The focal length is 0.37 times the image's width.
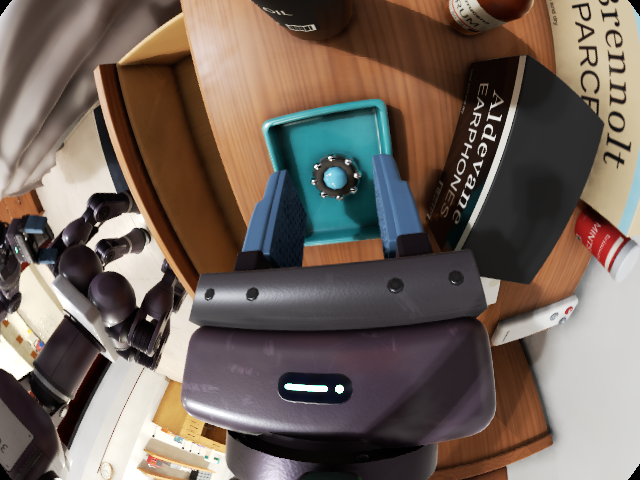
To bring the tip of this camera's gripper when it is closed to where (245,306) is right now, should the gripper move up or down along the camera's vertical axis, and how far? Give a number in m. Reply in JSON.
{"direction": "down", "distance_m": 0.049}

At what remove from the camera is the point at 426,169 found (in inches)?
6.15

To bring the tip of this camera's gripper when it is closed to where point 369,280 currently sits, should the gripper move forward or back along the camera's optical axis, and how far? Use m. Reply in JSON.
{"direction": "back", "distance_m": 0.064}

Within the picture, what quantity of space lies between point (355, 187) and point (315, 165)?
0.104 feet

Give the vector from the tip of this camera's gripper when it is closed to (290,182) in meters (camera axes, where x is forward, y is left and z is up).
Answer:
(-0.007, 0.024, 0.002)

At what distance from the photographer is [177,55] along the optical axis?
268 millimetres

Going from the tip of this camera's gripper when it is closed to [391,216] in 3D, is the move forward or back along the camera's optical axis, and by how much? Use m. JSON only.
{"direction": "back", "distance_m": 0.044}

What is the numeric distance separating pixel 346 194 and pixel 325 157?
0.03 meters

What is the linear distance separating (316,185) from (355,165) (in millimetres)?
31

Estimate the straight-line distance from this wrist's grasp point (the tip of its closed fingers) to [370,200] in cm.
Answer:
5.2

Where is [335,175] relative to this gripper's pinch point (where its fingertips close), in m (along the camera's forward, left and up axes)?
(0.027, -0.002, 0.015)

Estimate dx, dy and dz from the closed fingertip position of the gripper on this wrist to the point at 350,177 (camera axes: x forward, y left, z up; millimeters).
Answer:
(28, -12, 14)

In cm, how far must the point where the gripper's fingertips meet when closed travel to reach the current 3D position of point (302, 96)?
7.2

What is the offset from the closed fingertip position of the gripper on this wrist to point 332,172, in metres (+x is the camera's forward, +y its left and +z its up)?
(0.027, 0.000, 0.017)

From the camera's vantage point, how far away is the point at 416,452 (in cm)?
3.6

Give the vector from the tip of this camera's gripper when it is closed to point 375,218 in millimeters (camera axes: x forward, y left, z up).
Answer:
(51, -34, -12)

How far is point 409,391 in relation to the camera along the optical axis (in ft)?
0.14

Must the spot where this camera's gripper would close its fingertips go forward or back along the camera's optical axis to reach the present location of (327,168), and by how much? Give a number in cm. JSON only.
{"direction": "forward", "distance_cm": 2.7}

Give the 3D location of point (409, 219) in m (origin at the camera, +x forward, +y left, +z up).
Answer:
(0.080, -0.032, 0.007)

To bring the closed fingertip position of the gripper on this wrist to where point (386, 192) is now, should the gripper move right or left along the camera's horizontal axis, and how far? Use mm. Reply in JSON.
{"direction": "right", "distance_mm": 18}
